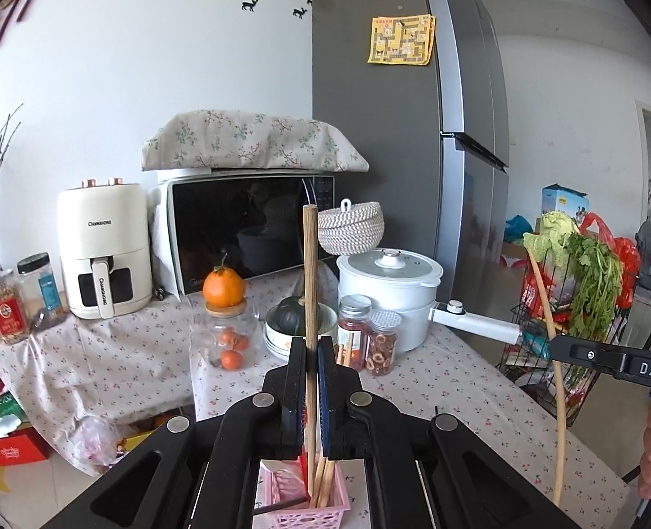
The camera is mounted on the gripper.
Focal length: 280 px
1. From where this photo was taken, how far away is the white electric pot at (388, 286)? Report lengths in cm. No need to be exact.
51 cm
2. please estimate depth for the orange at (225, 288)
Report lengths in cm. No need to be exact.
48 cm
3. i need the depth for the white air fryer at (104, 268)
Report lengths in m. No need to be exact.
0.40 m
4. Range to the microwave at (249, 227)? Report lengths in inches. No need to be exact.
25 in
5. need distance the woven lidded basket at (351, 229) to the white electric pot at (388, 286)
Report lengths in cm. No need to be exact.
17 cm
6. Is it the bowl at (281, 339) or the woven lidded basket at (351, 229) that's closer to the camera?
the bowl
